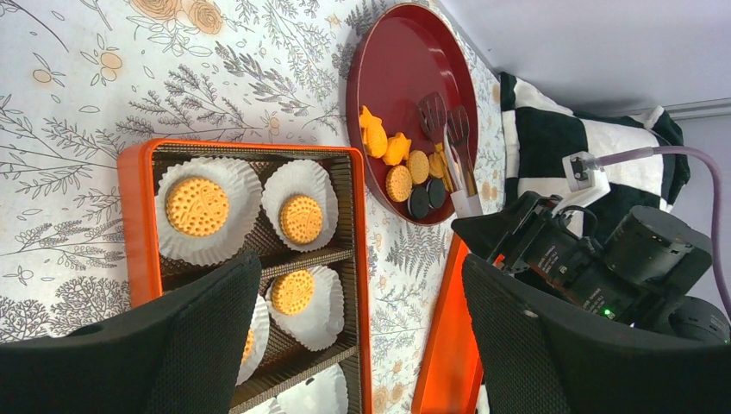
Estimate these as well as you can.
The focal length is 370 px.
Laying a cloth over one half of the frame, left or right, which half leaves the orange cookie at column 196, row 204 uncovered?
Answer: Right
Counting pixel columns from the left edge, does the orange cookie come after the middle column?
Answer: No
